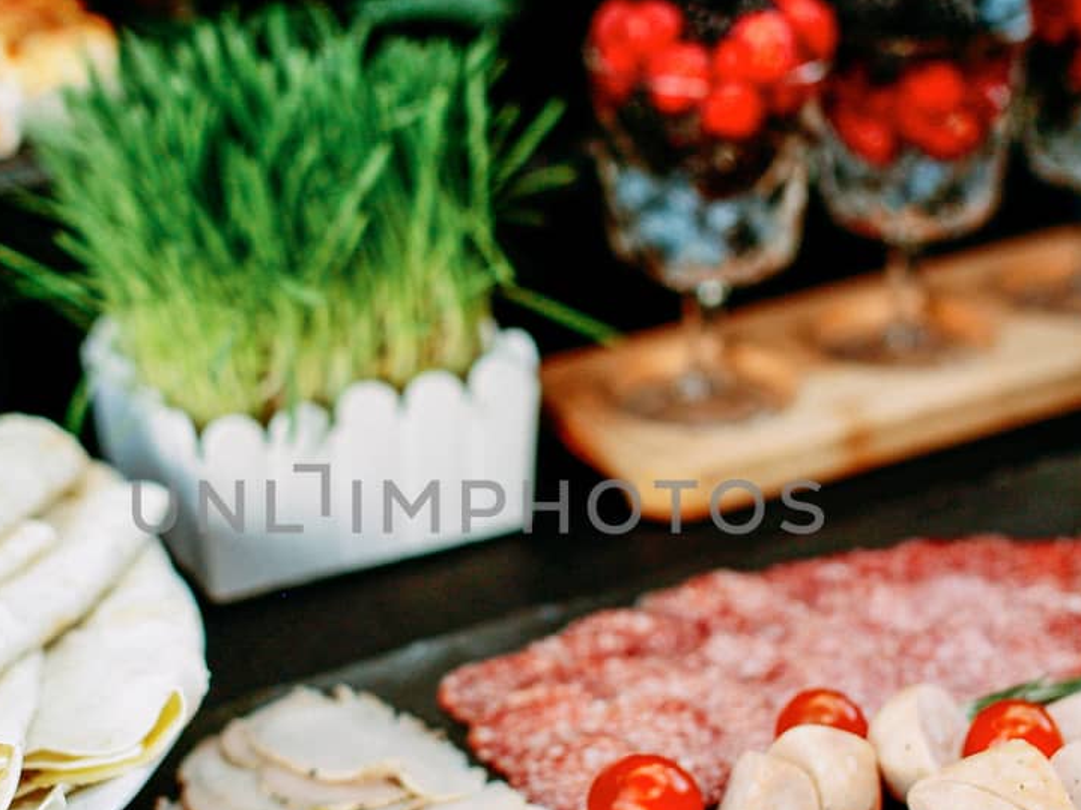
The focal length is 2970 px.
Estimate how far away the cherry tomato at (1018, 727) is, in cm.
82.7
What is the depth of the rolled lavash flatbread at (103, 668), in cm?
82.6
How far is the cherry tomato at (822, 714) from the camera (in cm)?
85.0
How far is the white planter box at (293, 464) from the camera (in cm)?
97.5
